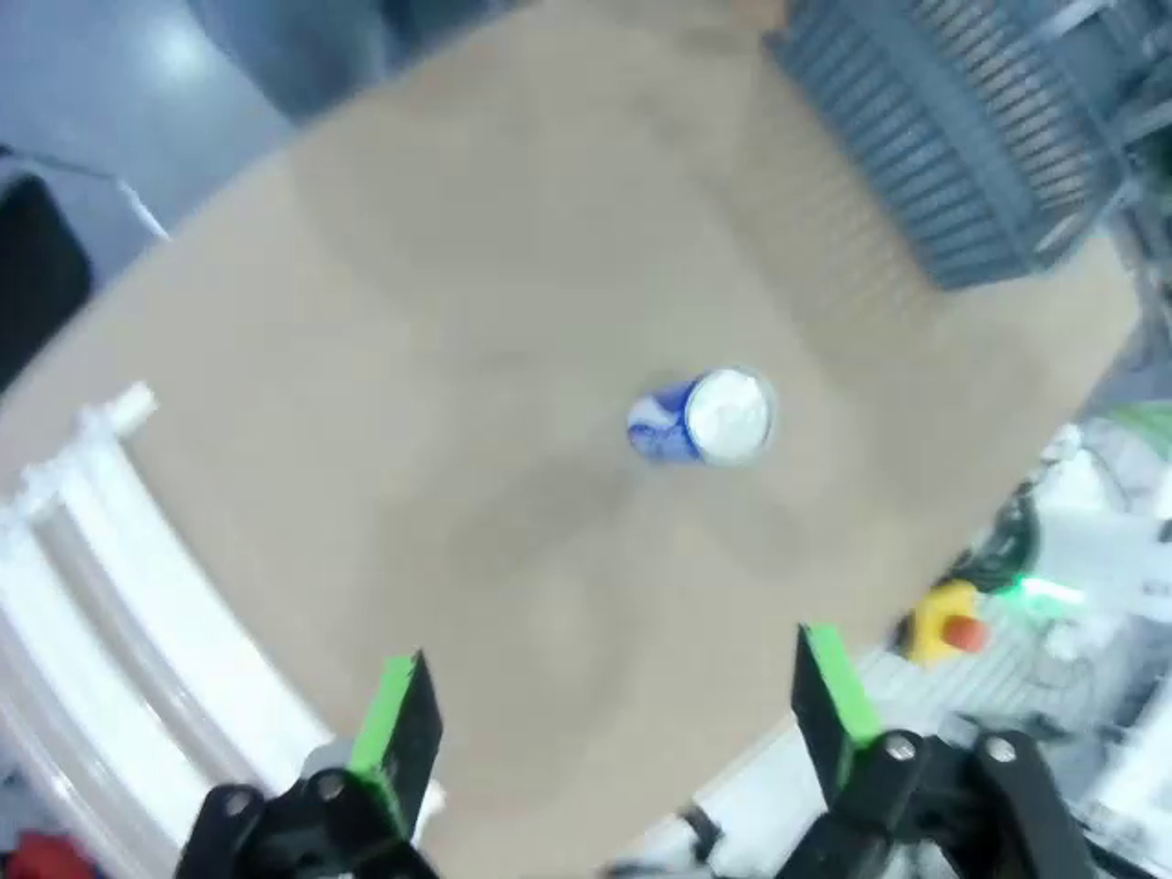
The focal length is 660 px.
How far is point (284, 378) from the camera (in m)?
0.42
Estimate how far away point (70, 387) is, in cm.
38.1
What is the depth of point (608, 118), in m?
0.46
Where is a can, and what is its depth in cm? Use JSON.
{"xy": [709, 420], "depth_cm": 34.4}
